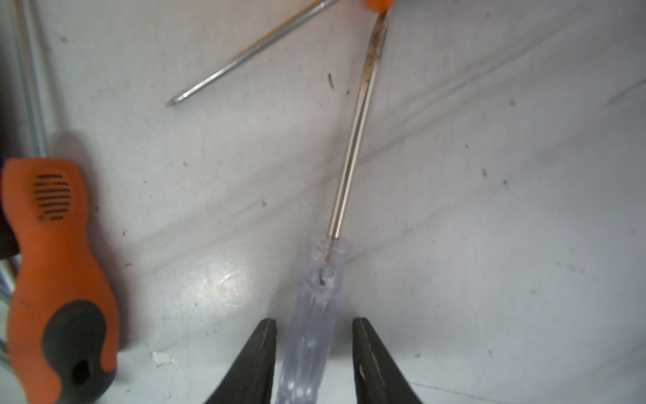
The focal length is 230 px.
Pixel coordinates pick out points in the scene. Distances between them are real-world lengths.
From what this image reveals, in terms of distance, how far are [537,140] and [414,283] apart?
68mm

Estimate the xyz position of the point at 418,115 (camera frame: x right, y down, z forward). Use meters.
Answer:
(0.037, -0.029, 0.082)

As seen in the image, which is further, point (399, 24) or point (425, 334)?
point (425, 334)

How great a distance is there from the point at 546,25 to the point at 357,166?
0.253 ft

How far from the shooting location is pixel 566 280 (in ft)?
0.31

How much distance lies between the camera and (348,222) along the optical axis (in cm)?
8.8

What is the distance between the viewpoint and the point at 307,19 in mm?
76

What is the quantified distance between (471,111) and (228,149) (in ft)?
0.29

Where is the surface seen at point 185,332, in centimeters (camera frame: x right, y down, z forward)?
(-5.5, 5.2, 9.6)

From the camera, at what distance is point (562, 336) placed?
0.323 ft

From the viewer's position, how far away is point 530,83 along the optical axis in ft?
0.26

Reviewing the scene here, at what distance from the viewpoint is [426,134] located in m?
0.08

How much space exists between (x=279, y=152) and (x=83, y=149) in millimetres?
71

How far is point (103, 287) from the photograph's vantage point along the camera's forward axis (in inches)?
3.35

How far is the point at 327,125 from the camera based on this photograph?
82 mm
